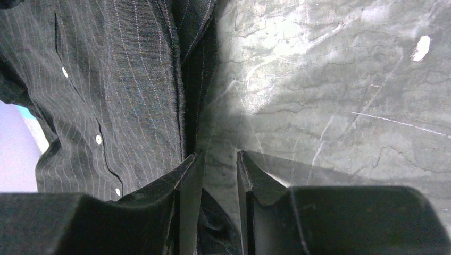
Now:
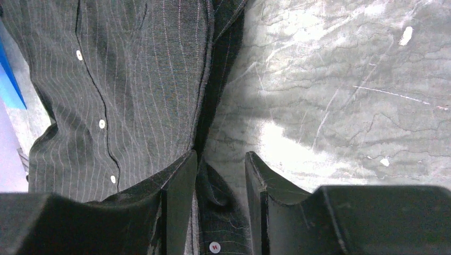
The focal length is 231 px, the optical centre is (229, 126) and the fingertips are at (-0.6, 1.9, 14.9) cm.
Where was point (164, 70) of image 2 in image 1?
[134, 97]
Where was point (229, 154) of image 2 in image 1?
[220, 179]
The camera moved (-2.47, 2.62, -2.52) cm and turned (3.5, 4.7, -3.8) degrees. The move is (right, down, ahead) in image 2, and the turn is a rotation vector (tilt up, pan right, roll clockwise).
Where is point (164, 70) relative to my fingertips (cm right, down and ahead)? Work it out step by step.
In image 1: (134, 97)
Lens distortion: small
With the camera's turn undone = (134, 97) rotated by (-3.5, -4.7, 3.8) degrees = (114, 103)
Shift in x = 114 - 164 = -50 px
Pixels from centre = 114 - 229 = -115 px
Depth = (focal length * move right - pixels from centre * move ahead) / shift = (231 * (-2.47) - (-115) * (-2.52)) / (-50) = (-570.57 - 289.8) / (-50) = -860.37 / (-50) = 17.2 cm
Right of the camera = (x - centre x) * depth / focal length = (164 - 229) * 17.2 / 231 = -4.8 cm
Down from the camera = (y - centre y) * depth / focal length = (70 - 126) * 17.2 / 231 = -4.2 cm
From the fingertips = (right, down, depth) - fingertips = (-4.8, -4.2, 17.2) - (-0.6, 1.9, 14.9) = (-4.2, -6.1, 2.3) cm
Between the fingers? no
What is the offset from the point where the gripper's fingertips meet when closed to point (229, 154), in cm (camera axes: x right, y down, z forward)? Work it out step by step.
In image 1: (220, 179)
Lens distortion: small
With the camera's turn undone = (220, 179) rotated by (-3.5, -4.7, 3.8) degrees = (197, 193)
Shift in y = 193 - 154 = 39 px
Pixels from centre = 193 - 126 = 67 px
Depth = (focal length * move down - pixels from centre * move ahead) / shift = (231 * 2.62 - 67 * (-2.52)) / 39 = (605.22 - (-168.84)) / 39 = 774.06 / 39 = 19.8 cm
Right of the camera = (x - centre x) * depth / focal length = (229 - 229) * 19.8 / 231 = 0.0 cm
Down from the camera = (y - centre y) * depth / focal length = (154 - 126) * 19.8 / 231 = 2.4 cm
From the fingertips = (right, down, depth) - fingertips = (0.0, 2.4, 19.8) - (-0.6, 1.9, 14.9) = (0.6, 0.5, 4.9) cm
Between the fingers? no
